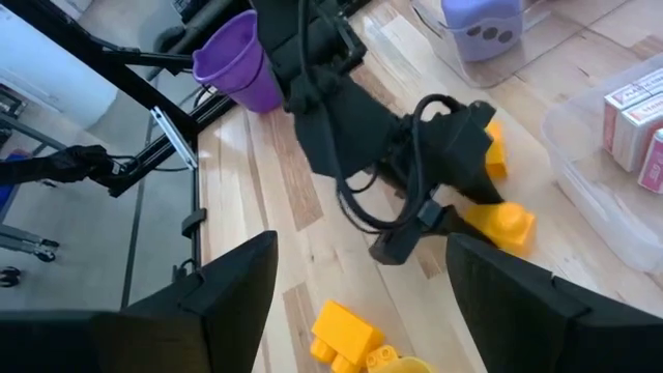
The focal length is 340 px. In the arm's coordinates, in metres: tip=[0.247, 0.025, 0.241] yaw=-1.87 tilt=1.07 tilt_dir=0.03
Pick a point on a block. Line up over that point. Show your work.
Block: at (502, 221)
Where the gripper would land: (495, 359)
Gap right in the picture ≈ 0.040 m
Gap up in the picture ≈ 0.099 m
Picture right, in the arm's axes = (cos(yaw), sin(yaw)) = (cos(-1.87), sin(-1.87)) = (-0.295, -0.956)
Picture up, in the arm's axes = (-sin(yaw), cos(yaw)) = (0.956, -0.295)
Move = gap right × picture right + gap up × picture up = 0.040 × (-0.295, -0.956) + 0.099 × (0.956, -0.295) = (0.083, -0.067) m
New position = tip + move = (0.247, 0.025) + (0.083, -0.067) = (0.330, -0.042) m
Length of the move = √(0.083² + (-0.067)²) = 0.107 m
Lined up to begin with (within 0.02 m)? 0.107 ≥ 0.02, so no
